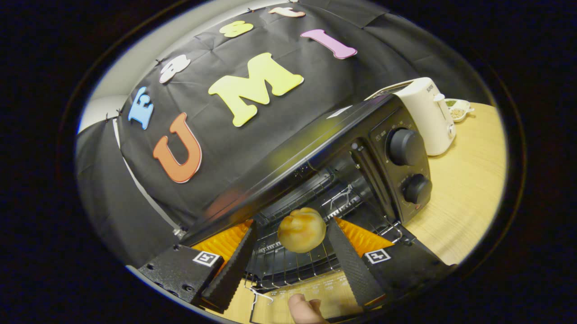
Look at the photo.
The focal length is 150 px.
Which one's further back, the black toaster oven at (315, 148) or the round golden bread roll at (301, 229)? the round golden bread roll
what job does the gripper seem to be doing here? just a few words handling bread at an oven
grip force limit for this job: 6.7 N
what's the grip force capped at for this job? the grip force is capped at 6.7 N.
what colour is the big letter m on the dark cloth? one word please yellow
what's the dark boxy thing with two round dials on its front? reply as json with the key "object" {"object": "toaster oven"}
